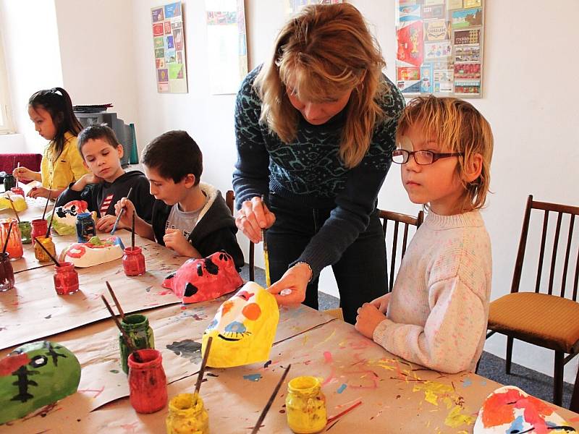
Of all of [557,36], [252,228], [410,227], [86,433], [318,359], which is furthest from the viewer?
[410,227]

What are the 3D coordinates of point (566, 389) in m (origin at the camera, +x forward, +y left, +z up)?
(2.38, -1.22, -0.76)

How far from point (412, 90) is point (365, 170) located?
1372mm

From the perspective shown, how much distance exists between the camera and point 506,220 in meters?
2.45

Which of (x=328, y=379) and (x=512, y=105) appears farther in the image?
(x=512, y=105)

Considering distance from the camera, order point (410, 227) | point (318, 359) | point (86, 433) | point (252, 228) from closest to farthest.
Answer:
1. point (86, 433)
2. point (318, 359)
3. point (252, 228)
4. point (410, 227)

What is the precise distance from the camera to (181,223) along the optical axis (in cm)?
201

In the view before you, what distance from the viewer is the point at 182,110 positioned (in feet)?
14.3

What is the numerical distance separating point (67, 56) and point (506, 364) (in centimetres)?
389

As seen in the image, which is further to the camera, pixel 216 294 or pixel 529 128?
pixel 529 128

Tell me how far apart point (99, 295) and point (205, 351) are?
0.58 m

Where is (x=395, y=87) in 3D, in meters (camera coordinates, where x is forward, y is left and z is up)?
(1.44, -0.28, 0.35)

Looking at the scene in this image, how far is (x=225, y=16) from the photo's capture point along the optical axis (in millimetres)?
3729

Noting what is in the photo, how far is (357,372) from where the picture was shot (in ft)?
3.45

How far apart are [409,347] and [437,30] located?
185 cm

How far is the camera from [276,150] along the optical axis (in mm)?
1546

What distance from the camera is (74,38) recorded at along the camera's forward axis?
4352 millimetres

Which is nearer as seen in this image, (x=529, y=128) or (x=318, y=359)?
(x=318, y=359)

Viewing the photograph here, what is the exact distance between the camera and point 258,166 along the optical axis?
1607 millimetres

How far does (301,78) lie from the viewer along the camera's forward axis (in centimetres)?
114

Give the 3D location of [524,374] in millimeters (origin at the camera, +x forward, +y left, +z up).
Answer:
(2488, -1085, -727)

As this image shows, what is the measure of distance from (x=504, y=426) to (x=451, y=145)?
554mm

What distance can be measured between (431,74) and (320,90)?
159cm
